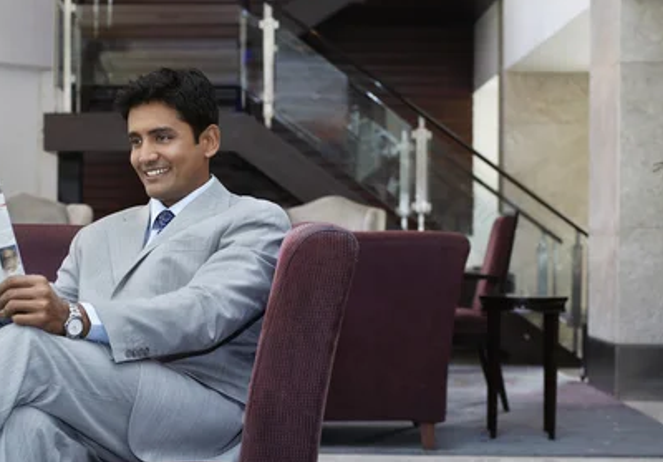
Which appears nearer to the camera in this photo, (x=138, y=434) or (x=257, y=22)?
(x=138, y=434)

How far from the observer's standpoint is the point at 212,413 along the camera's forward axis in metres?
2.48

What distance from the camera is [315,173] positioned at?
1003 centimetres

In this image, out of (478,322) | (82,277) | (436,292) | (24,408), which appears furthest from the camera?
(478,322)

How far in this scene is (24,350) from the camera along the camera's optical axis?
225 cm

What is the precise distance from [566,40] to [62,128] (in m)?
3.90

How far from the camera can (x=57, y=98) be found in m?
10.3

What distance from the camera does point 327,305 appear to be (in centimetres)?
234

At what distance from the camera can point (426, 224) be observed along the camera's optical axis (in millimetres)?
9674

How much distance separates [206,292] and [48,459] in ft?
1.44

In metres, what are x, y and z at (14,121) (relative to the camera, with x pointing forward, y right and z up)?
(11.96, -2.95, 1.02)

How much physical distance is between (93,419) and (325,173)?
7692mm

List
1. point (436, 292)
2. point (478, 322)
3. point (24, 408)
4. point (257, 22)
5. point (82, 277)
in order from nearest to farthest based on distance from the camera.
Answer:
point (24, 408) < point (82, 277) < point (436, 292) < point (478, 322) < point (257, 22)

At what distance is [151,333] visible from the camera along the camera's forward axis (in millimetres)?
2394

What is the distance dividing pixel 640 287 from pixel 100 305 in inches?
221

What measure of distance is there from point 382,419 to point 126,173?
825 cm

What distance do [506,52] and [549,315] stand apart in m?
5.96

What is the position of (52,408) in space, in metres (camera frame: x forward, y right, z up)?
(2.32, -0.50, -0.32)

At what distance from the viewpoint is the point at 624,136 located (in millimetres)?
7555

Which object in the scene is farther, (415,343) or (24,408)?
(415,343)

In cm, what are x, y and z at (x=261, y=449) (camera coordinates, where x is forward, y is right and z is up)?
(232, -13, -39)

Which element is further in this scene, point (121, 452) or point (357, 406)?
point (357, 406)

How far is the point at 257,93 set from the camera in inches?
400
